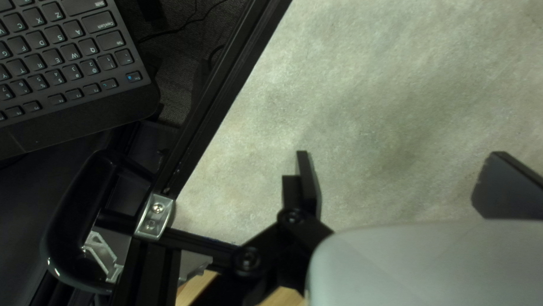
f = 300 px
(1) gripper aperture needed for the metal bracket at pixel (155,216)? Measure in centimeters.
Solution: Approximately 2.1 cm.
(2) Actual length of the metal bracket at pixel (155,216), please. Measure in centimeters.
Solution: Approximately 3.4 cm.
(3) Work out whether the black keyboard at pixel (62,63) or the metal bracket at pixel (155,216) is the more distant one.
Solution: The black keyboard.
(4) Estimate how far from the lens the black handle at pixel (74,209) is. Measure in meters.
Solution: Approximately 0.269 m.
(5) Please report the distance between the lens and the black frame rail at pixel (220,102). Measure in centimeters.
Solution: Approximately 20.5 cm.
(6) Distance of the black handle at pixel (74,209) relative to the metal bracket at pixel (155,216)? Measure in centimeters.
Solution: Approximately 8.9 cm.
